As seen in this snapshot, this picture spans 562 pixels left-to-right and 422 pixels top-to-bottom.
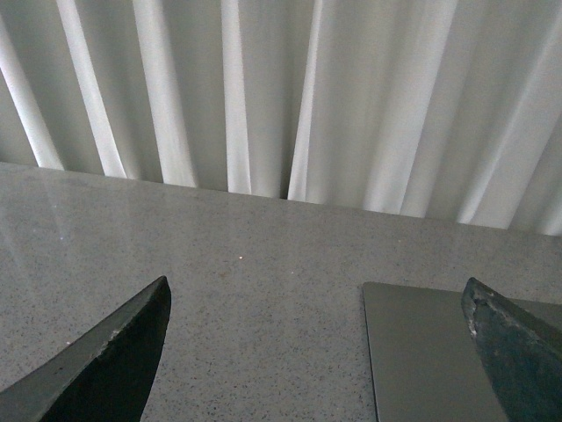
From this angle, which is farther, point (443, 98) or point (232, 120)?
point (232, 120)

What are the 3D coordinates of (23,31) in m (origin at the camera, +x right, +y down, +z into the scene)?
(-0.481, -0.346, 0.650)

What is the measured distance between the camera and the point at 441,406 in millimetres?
357

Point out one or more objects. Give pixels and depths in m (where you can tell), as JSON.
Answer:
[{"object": "speckled grey table", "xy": [255, 300], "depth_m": 0.485}, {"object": "laptop", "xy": [421, 352]}]

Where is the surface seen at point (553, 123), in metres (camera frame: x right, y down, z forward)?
(0.437, -0.148, 0.554)

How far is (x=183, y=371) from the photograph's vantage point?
0.386 m

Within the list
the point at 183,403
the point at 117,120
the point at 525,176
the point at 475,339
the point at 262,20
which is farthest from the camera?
the point at 117,120

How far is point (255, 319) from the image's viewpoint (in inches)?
17.90

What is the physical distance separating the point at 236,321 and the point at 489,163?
0.510 metres

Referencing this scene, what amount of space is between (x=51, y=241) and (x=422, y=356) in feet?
1.938

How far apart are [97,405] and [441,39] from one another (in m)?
0.586

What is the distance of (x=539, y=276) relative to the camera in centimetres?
55.1

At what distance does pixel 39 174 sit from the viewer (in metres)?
0.797

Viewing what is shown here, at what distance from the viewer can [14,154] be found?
841 mm

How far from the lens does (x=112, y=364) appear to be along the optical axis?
0.071m

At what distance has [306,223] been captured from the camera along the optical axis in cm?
65.9

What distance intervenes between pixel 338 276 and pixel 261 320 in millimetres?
146

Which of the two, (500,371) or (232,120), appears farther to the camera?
(232,120)
